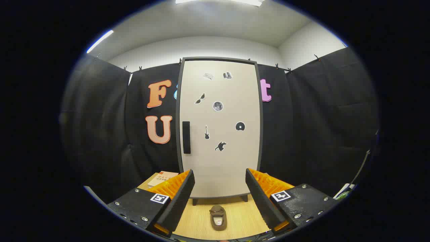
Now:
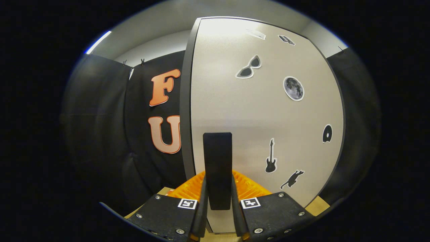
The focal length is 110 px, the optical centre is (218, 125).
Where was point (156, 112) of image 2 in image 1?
[152, 112]
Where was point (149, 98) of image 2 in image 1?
[147, 101]
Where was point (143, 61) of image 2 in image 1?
[140, 68]
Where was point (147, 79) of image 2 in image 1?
[145, 84]
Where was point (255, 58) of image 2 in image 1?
[204, 94]
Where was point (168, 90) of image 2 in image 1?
[162, 96]
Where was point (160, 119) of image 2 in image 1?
[155, 117]
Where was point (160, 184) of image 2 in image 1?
[151, 170]
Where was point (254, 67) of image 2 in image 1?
[203, 98]
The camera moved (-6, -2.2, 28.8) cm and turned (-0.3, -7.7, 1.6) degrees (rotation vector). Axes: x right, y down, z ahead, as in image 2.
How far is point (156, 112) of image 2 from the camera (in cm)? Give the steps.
Same point in image 1: (152, 112)
Lens distortion: too large to triangulate
Depth ≈ 70.2 cm
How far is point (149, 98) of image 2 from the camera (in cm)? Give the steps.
Same point in image 1: (147, 101)
Lens distortion: too large to triangulate
Depth ≈ 70.4 cm
